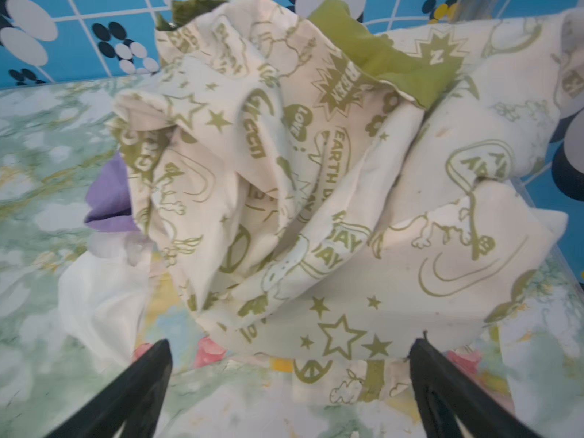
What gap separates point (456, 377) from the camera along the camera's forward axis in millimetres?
70

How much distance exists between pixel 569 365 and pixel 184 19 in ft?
1.422

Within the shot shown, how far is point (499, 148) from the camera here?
0.417ft

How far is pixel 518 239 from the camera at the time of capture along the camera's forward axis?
119 millimetres

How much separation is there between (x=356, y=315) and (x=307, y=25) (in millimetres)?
174

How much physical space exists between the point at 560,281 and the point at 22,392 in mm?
528

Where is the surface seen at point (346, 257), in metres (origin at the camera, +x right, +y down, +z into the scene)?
(0.028, 0.018, 0.126)

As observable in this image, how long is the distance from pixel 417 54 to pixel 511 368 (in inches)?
10.53

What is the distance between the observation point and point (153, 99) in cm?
13.2

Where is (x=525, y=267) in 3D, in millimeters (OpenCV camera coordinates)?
(112, 22, 120)

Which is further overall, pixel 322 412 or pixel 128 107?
pixel 322 412

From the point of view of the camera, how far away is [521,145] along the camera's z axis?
0.132m

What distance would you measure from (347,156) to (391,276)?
87 millimetres

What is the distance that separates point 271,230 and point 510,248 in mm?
123

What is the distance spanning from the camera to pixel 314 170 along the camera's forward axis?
0.172 meters

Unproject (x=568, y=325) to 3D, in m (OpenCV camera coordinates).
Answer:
(0.261, 0.094, 0.237)

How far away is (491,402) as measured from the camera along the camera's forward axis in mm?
61

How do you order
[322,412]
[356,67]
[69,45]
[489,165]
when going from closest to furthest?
[489,165] → [356,67] → [322,412] → [69,45]

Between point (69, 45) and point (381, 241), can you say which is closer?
point (381, 241)

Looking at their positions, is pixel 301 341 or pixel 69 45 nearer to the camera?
pixel 301 341

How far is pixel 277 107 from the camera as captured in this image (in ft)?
0.456

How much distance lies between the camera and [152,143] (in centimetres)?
16.5

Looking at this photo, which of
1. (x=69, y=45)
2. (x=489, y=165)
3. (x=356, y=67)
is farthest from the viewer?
(x=69, y=45)
